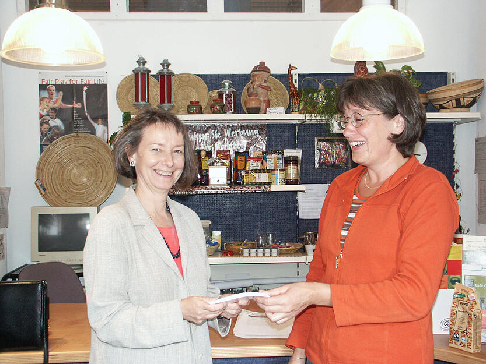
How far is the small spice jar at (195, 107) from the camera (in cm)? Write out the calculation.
Opposite edges: (186, 108), (202, 108)
True size ≈ 9.1 cm
Apparent size = 202 − 186 = 16 px
Focal length ≈ 590 px
Distance from the camera = focal length × true size / apparent size = 590 × 9.1 / 16 = 335.6 cm
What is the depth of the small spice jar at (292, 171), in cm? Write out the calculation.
Opposite edges: (291, 156), (292, 184)
True size ≈ 16.9 cm
Apparent size = √((292 − 291)² + (184 − 156)²) = 28 px
Distance from the camera = focal length × true size / apparent size = 590 × 16.9 / 28 = 356.1 cm
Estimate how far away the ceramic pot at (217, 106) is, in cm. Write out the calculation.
Opposite edges: (217, 98), (217, 114)
True size ≈ 9.3 cm
Apparent size = 114 − 98 = 16 px
Distance from the camera = focal length × true size / apparent size = 590 × 9.3 / 16 = 342.9 cm
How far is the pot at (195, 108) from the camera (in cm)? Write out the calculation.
Opposite edges: (186, 108), (202, 108)
True size ≈ 9.1 cm
Apparent size = 202 − 186 = 16 px
Distance from the camera = focal length × true size / apparent size = 590 × 9.1 / 16 = 335.6 cm
